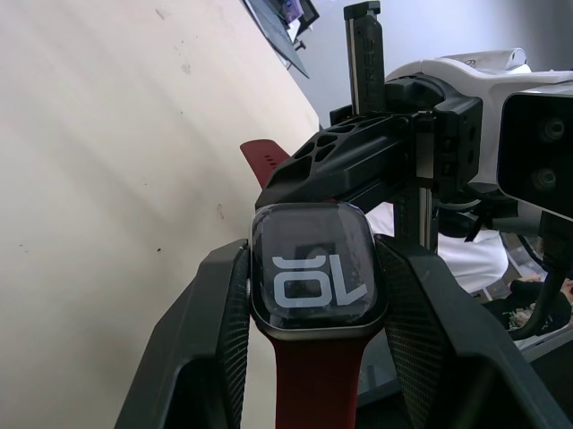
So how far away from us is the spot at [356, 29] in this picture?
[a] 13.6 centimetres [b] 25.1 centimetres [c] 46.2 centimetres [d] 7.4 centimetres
a

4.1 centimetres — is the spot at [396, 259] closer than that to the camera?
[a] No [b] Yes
a

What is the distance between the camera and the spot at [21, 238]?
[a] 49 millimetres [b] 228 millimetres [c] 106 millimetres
c

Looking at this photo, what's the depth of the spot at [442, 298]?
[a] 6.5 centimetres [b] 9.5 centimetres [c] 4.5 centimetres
a

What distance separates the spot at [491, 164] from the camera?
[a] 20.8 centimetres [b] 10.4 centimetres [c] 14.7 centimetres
c

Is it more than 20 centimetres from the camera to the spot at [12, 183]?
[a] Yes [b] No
b

